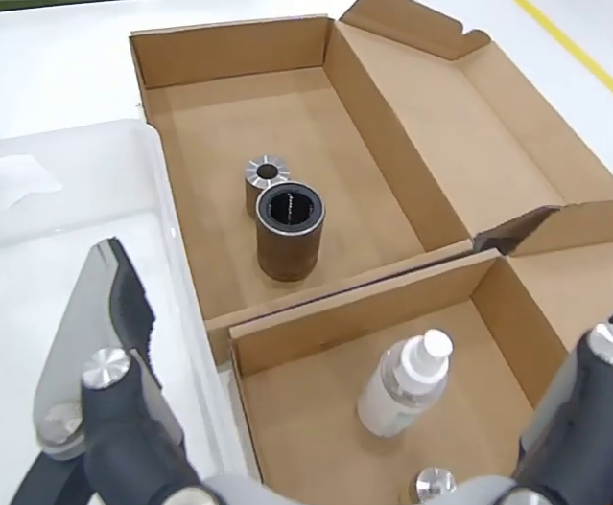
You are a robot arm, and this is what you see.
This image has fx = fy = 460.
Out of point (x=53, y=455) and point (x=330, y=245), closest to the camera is point (x=53, y=455).
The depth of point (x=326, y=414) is 34.2 centimetres.
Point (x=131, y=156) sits 37.2 centimetres from the camera.
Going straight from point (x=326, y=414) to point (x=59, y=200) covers 26.3 centimetres.
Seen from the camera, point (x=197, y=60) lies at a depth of 48.8 centimetres.
